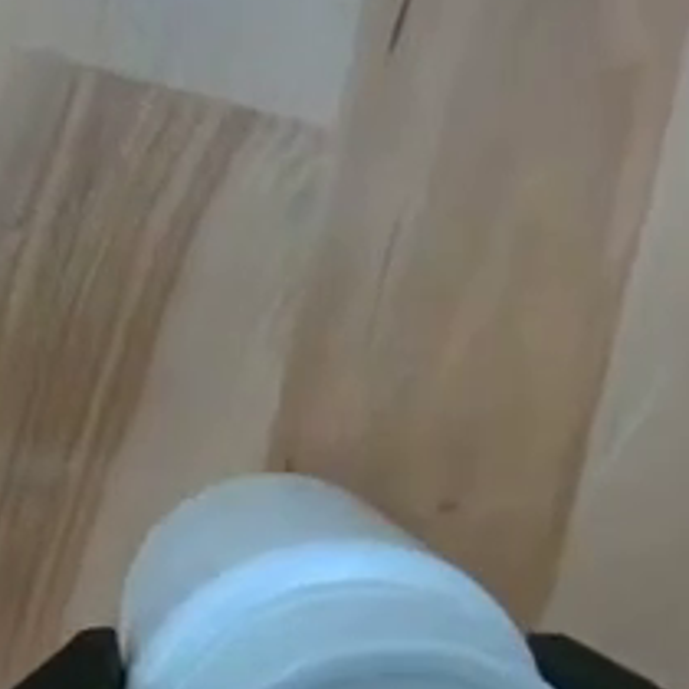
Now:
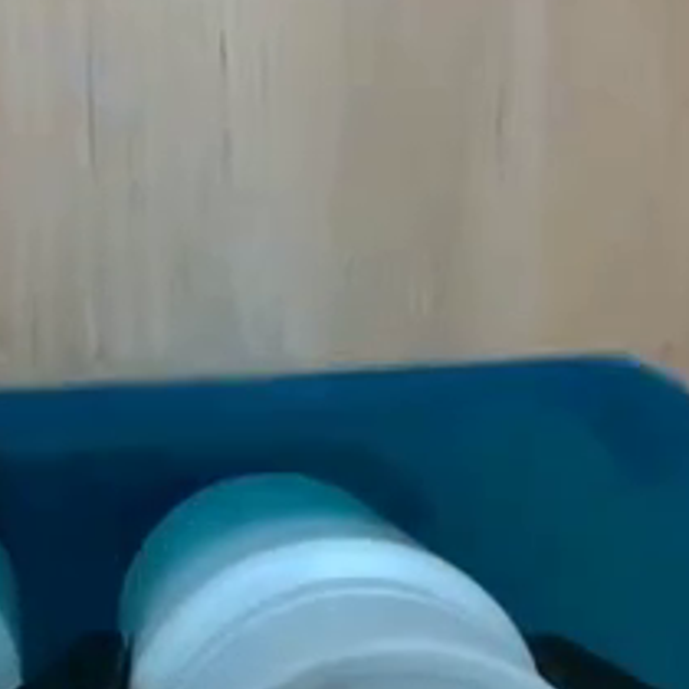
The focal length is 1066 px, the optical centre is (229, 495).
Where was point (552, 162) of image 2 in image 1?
out of view
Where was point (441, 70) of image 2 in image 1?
out of view
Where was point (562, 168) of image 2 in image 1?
out of view
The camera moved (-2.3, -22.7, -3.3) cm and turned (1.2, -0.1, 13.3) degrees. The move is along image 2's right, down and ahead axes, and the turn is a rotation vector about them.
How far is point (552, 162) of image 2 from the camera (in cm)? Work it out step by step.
In image 1: out of view, so can't triangulate
Estimated depth ≈ 17.3 cm
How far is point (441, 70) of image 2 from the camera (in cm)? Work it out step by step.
In image 1: out of view, so can't triangulate
Estimated depth ≈ 16.8 cm
